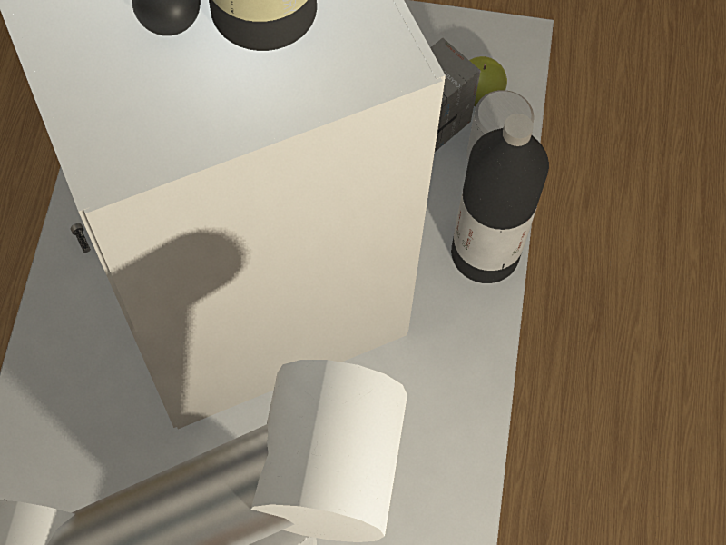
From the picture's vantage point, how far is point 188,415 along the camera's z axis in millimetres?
1403

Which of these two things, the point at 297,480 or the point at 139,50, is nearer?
the point at 297,480

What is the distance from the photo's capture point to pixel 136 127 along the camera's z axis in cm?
94.0

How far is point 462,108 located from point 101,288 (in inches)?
20.18

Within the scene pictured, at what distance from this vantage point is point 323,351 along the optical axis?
4.618 ft

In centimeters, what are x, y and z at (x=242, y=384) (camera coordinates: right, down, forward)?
(-13.9, 13.0, 138.9)

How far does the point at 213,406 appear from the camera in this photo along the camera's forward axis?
1412 mm

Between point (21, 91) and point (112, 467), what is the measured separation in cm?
148.4

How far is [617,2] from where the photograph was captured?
2796 millimetres

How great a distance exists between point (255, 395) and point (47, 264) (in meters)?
0.32

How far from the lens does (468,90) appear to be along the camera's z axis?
1.51m

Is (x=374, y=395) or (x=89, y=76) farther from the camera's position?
(x=89, y=76)

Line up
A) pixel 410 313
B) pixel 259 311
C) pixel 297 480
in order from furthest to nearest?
1. pixel 410 313
2. pixel 259 311
3. pixel 297 480

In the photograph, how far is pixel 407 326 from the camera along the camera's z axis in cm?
145.5

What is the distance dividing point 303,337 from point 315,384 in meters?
0.44

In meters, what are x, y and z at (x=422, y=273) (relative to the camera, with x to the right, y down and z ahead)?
(0.075, 0.002, 1.517)

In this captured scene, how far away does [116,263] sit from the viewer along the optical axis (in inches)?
39.37
